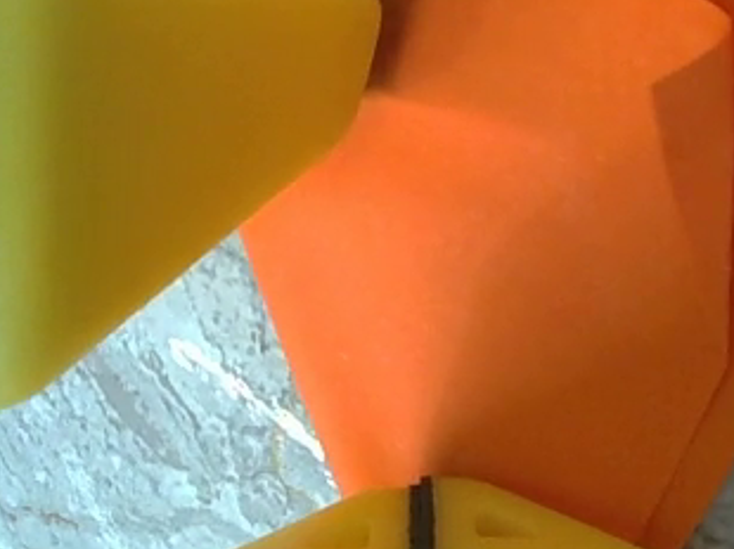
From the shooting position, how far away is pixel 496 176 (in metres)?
0.08

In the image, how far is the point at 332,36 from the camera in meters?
0.07

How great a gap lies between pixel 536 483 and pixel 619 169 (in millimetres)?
32

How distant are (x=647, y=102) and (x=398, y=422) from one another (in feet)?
0.14

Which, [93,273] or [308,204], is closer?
[93,273]

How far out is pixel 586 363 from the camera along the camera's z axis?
8.0cm

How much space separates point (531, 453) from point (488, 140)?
3.0 centimetres

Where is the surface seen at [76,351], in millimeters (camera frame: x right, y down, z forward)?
(-20, 5, 67)

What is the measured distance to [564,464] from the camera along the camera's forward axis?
0.280ft

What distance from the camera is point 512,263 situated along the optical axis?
3.20 inches

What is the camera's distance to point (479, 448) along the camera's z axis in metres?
0.09

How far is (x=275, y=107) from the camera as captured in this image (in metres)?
0.07

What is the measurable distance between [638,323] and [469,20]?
0.03 m

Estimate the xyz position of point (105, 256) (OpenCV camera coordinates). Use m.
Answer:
(-0.017, -0.001, 0.063)

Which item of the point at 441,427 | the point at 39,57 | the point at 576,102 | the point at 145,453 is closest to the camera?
the point at 39,57

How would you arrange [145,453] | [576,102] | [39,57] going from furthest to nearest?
[145,453], [576,102], [39,57]

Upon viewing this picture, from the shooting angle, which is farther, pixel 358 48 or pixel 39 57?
pixel 358 48

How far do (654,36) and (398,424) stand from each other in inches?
1.87

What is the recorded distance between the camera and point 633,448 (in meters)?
0.08

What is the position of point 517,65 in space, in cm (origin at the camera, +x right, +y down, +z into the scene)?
(1.2, -1.7, 7.4)

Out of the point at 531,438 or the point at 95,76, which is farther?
the point at 531,438

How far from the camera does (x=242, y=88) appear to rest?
65 mm

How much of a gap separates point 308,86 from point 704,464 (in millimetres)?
45
